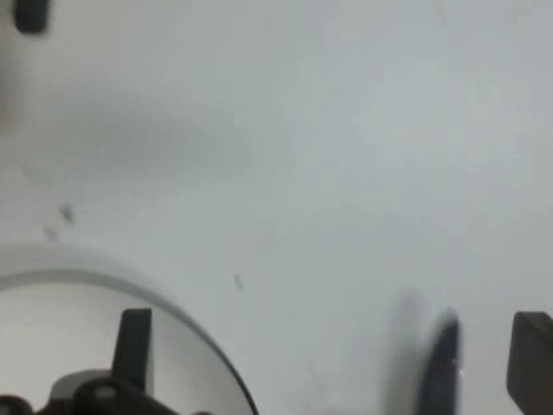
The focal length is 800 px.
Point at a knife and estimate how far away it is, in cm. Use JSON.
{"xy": [438, 381], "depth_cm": 36.8}
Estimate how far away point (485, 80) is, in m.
0.42
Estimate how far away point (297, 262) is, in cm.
39.2
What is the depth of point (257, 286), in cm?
38.8
